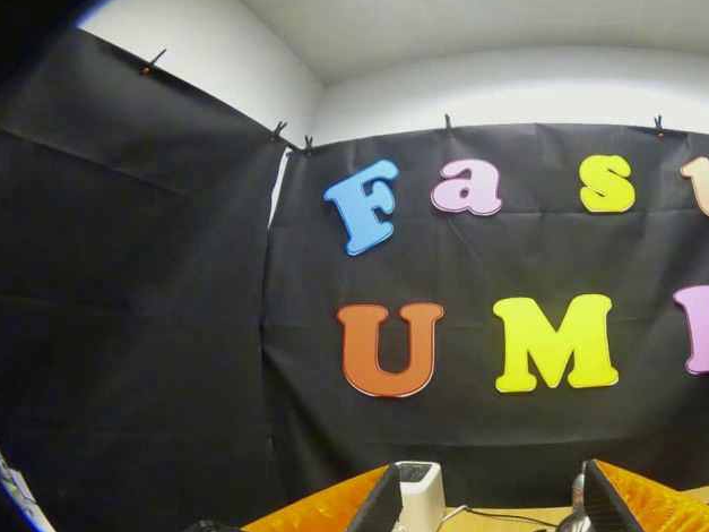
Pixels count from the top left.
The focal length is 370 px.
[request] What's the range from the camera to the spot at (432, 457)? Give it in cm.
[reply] It's about 85.7 cm away.
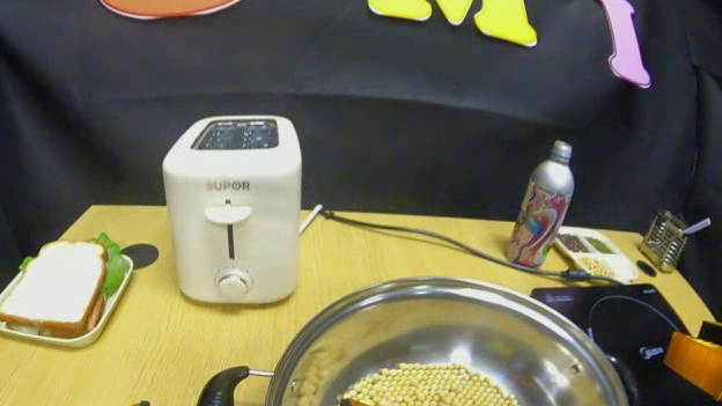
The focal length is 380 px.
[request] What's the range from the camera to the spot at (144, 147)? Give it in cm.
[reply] It's about 51.9 cm away.
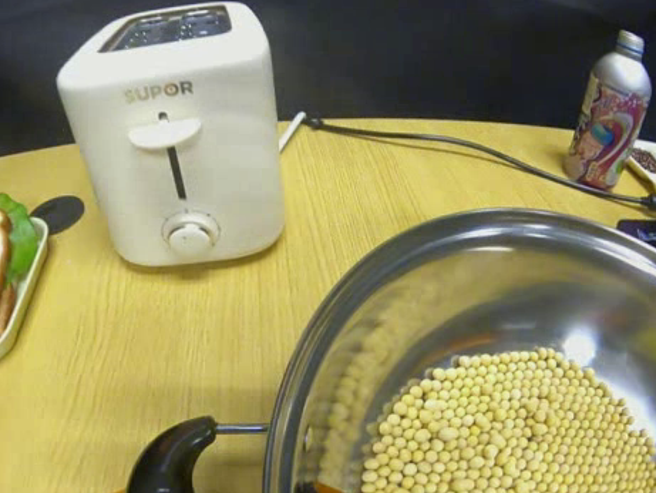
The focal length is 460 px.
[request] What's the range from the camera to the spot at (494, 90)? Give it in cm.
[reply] It's about 59.8 cm away.
